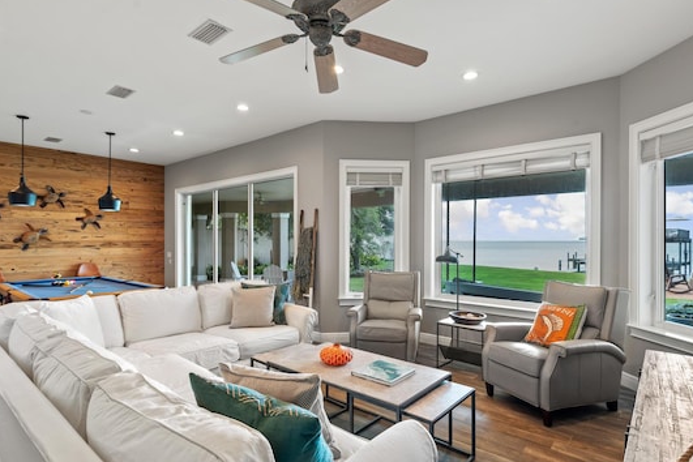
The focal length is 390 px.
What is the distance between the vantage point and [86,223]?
6.82 m

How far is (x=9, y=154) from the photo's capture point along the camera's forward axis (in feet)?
20.0

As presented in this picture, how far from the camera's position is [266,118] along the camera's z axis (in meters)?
4.93

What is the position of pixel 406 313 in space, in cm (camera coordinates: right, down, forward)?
(63, 88, 411)

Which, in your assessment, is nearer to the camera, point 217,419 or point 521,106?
point 217,419

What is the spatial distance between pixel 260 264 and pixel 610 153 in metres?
4.78

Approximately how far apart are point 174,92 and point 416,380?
3618 millimetres

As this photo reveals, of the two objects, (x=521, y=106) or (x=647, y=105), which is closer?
(x=647, y=105)

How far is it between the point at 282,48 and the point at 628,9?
7.81ft

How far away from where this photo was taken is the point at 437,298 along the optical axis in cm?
480

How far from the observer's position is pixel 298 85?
12.6ft

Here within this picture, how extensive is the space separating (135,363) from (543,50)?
3.82 meters

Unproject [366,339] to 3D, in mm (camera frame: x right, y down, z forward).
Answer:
(198, 1095, 3912)

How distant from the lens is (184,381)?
2314 mm

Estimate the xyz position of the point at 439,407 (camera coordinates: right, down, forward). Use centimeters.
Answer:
(50, 96, 210)

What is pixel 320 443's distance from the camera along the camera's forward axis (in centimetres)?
114

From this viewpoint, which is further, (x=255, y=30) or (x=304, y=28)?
(x=255, y=30)

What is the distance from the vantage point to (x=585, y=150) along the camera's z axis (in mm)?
3793

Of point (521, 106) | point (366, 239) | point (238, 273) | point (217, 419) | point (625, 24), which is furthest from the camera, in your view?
point (238, 273)

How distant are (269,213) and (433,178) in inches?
102

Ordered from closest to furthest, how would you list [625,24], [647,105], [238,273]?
[625,24], [647,105], [238,273]

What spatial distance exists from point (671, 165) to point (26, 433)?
4383mm

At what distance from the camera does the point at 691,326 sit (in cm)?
304
